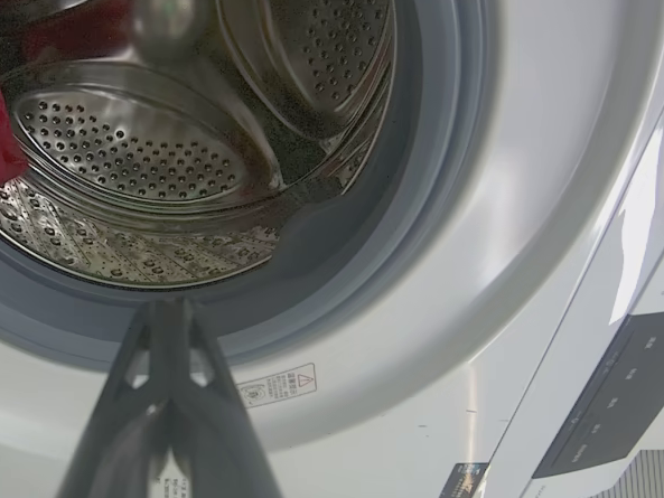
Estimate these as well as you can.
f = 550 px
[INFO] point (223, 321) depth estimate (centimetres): 35.7
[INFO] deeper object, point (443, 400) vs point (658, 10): point (443, 400)
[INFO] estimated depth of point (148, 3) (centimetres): 58.9
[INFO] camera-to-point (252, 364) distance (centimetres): 36.3
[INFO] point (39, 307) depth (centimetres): 32.8
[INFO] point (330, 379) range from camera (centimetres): 38.0
